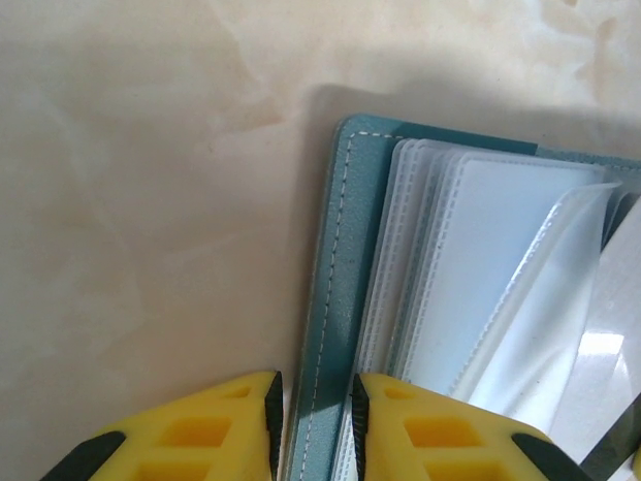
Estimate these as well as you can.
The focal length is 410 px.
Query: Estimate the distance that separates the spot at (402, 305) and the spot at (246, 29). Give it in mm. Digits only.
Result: 62
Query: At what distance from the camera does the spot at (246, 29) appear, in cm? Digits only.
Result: 7.1
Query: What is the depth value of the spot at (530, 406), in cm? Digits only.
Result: 11.5
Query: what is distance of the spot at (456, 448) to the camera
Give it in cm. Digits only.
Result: 5.9
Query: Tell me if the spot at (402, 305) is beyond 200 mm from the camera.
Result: No
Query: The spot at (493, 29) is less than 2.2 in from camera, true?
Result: No
